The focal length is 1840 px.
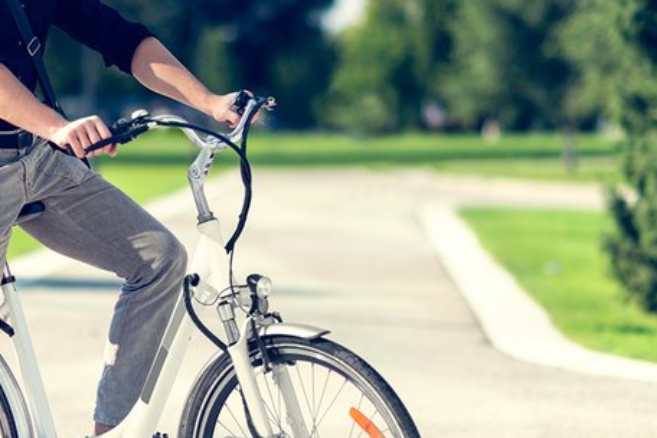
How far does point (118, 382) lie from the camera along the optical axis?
4972 millimetres

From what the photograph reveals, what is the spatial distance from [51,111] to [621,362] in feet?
21.2

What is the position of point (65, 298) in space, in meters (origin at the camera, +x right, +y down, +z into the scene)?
(-1.92, 0.59, 13.39)

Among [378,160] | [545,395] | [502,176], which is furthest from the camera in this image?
[378,160]

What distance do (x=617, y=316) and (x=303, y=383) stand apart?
28.6 ft

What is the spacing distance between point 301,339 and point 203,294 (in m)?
0.31

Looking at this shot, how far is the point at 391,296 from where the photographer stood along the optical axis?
14.2m

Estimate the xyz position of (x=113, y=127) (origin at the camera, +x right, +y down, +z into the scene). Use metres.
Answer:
(-0.54, -0.23, 4.60)

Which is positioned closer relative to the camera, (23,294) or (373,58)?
(23,294)

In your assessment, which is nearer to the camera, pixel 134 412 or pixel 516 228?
pixel 134 412

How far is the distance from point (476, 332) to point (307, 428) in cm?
730

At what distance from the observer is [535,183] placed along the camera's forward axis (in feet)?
118

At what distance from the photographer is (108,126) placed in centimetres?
466

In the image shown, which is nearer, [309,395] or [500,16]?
[309,395]

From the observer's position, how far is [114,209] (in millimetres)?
4951

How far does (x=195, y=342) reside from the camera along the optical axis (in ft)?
38.6

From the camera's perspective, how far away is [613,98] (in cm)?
1341

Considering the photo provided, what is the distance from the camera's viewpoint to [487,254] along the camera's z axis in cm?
1848

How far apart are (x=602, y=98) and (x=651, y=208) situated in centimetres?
2106

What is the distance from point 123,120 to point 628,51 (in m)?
8.70

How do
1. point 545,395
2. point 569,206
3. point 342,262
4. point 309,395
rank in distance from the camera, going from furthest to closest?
point 569,206
point 342,262
point 545,395
point 309,395

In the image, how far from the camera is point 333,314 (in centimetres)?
1263

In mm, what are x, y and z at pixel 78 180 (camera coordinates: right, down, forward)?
(-676, -103, 4946)
